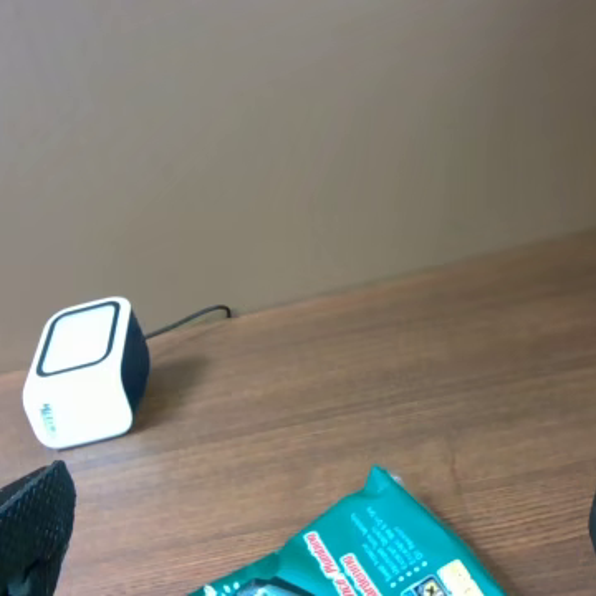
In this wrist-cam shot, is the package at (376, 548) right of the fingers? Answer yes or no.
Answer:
yes
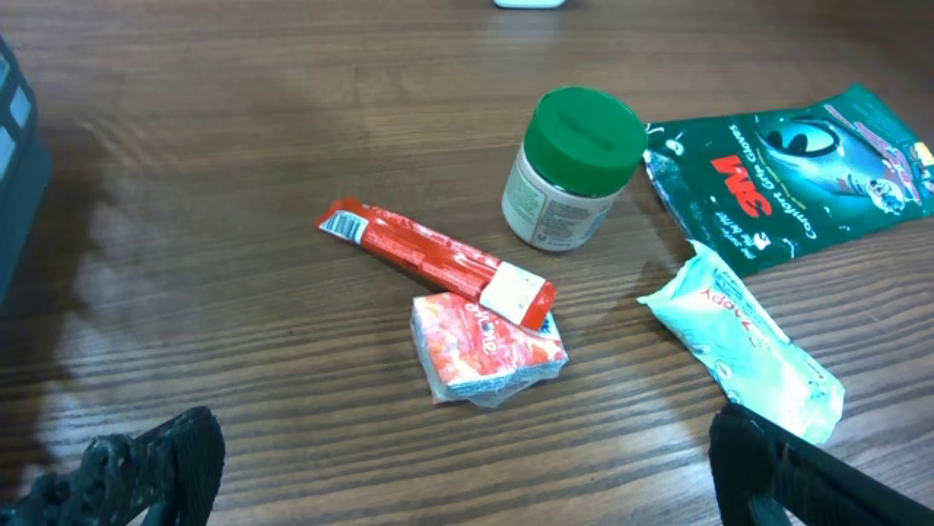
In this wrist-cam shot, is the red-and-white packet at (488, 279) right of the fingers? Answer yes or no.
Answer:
yes
